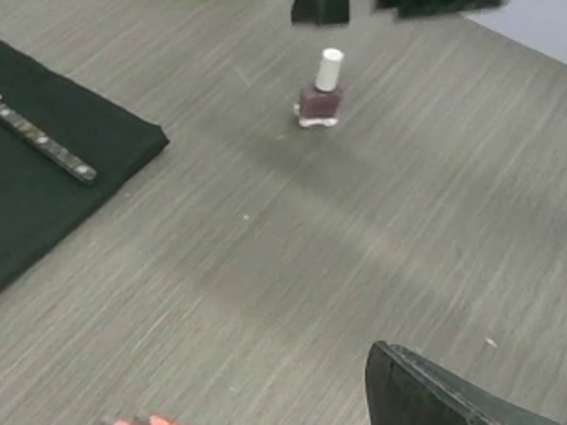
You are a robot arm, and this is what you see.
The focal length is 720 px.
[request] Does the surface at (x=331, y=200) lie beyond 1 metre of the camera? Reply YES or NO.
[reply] NO.
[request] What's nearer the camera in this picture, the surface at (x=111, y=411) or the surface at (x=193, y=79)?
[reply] The surface at (x=111, y=411).
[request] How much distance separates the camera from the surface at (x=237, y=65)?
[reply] 0.662 metres.
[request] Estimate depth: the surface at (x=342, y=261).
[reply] 0.532 metres.
